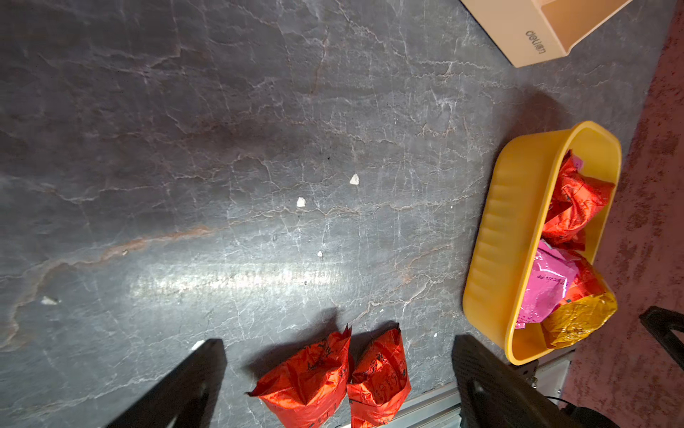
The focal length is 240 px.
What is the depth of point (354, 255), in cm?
21.1
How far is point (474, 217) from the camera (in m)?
0.281
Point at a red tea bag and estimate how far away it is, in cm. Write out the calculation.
Location: (302, 390)
Opposite edges: (295, 355), (334, 411)
Size in pixels = sqrt((334 - 295)**2 + (411 - 355)**2) = 68 px
Real size ~ 5.1 cm
Distance = focal length * real size / size in pixels = 240 * 5.1 / 68 = 18.0 cm
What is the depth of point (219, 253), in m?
0.159
